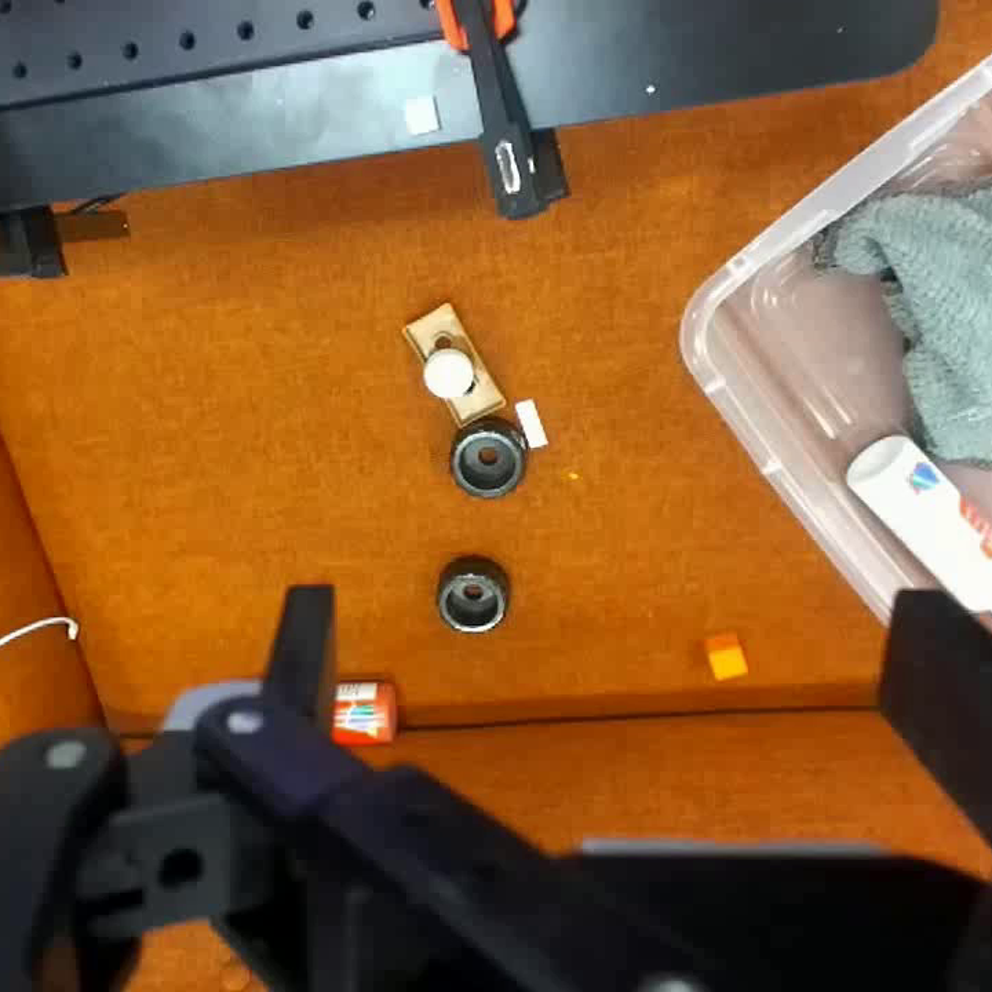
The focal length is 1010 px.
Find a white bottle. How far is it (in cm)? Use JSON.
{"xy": [930, 522], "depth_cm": 71.7}
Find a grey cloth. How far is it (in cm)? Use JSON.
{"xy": [967, 316], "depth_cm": 65.5}
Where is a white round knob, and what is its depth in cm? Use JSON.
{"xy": [451, 374], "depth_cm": 74.3}
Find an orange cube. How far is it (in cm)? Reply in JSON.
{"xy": [724, 659], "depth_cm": 83.0}
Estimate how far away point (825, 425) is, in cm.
75.0
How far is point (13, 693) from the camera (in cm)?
87.3
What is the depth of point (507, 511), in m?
0.82
